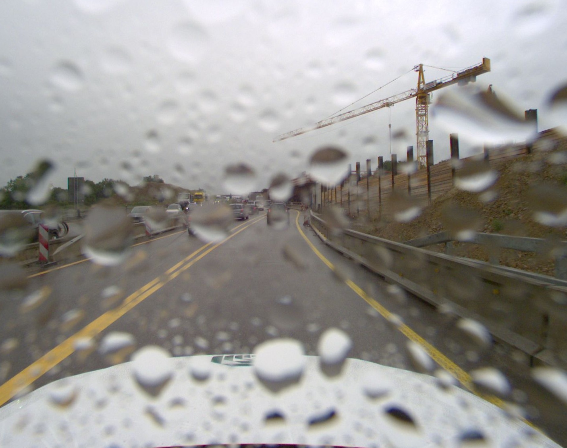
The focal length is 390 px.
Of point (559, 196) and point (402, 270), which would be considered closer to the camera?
point (402, 270)

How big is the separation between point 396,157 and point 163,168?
23.5 m

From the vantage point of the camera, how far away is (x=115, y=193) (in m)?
18.8

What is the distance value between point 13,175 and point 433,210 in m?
15.6

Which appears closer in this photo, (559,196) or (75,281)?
(75,281)

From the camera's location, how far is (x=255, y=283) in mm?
7946

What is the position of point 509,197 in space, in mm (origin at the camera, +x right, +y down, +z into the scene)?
(7286, -914, 13834)

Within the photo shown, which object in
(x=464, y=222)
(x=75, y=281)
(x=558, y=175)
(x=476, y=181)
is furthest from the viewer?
(x=476, y=181)

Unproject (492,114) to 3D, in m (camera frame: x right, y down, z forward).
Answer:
(24.79, -13.28, 50.40)

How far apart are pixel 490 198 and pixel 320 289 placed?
396 inches

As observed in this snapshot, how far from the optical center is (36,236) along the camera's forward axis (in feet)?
33.3

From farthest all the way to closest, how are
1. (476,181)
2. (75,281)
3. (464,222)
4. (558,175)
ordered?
(476,181)
(464,222)
(558,175)
(75,281)

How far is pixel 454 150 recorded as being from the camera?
27205mm

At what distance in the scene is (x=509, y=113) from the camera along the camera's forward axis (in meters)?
46.5

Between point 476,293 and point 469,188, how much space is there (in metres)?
12.1

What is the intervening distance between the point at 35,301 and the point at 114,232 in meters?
5.79

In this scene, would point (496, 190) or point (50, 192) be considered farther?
point (496, 190)

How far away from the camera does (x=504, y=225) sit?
12180 millimetres

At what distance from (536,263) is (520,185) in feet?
17.8

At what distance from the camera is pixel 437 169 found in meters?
29.2

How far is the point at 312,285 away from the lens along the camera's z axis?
7.68 metres

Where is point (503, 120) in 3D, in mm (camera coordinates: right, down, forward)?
(23868, -11511, 46240)

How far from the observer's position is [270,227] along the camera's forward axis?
27.0 meters
